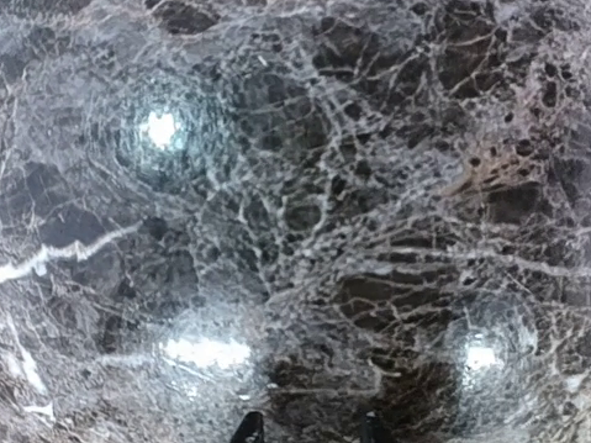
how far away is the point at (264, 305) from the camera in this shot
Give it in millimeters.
~97 mm
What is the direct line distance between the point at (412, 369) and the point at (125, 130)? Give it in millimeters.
~90 mm
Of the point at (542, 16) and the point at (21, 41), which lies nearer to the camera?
the point at (542, 16)
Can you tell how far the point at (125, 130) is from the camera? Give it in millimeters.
~96 mm
